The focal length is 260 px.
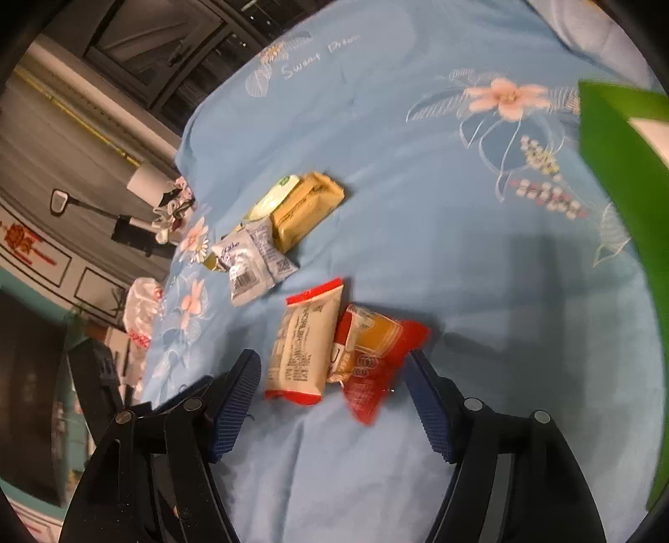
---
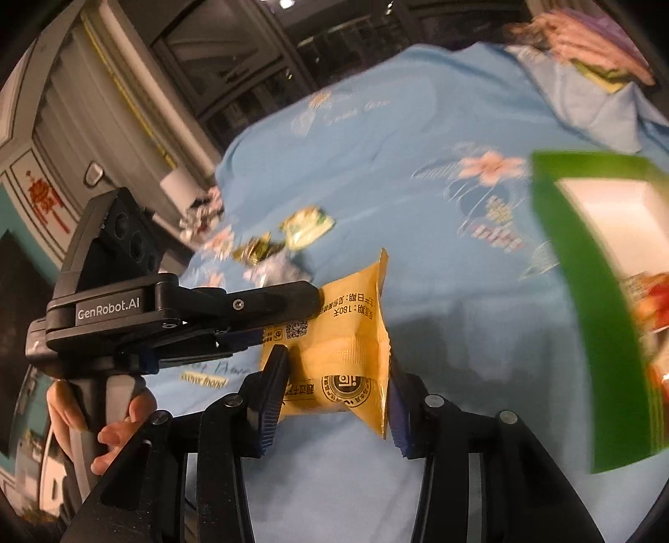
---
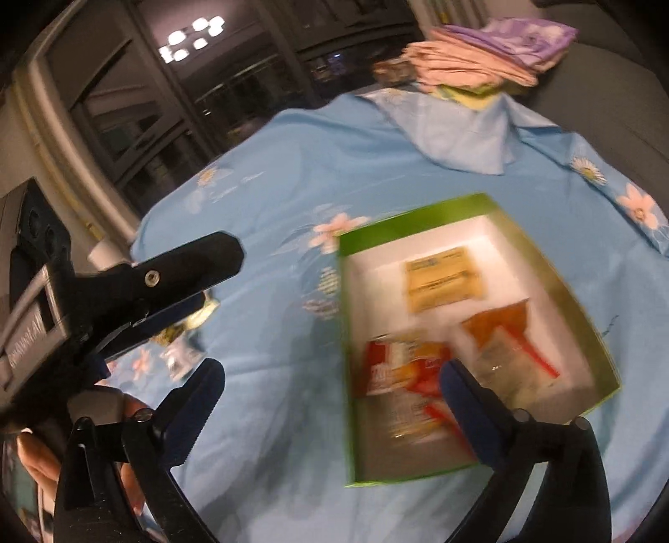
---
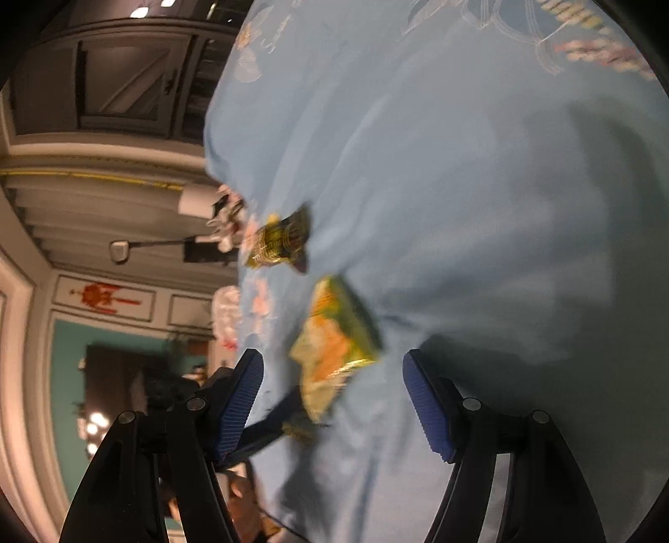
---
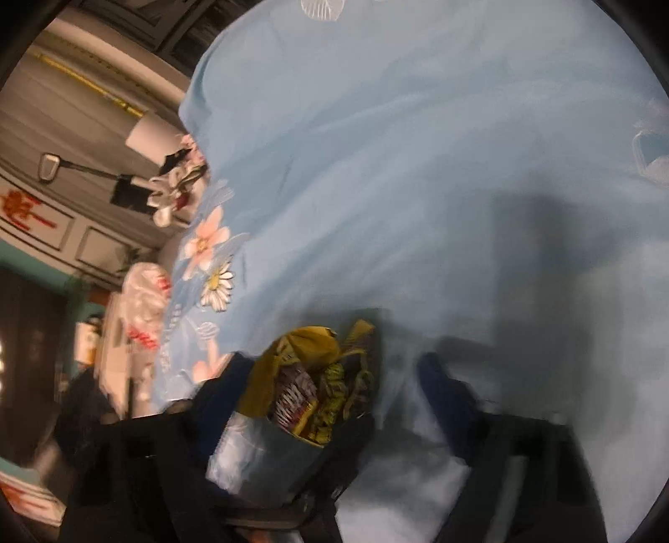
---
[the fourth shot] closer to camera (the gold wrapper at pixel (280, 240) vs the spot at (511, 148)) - the spot at (511, 148)
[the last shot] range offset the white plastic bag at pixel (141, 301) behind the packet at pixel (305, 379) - 17.6 inches
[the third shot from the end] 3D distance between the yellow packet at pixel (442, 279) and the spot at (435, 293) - 0.7 inches
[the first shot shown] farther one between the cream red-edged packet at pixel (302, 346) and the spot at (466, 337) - the cream red-edged packet at pixel (302, 346)
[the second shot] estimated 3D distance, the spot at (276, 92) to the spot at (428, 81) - 34.8 inches
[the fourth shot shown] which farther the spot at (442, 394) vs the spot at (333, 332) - the spot at (333, 332)
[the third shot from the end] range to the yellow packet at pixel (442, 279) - 9.8 inches
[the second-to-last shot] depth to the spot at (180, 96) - 31.2 inches
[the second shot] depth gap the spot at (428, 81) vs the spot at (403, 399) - 13.1 inches
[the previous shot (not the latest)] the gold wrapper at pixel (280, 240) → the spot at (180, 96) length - 46.8 inches
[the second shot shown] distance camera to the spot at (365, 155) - 20.1 inches
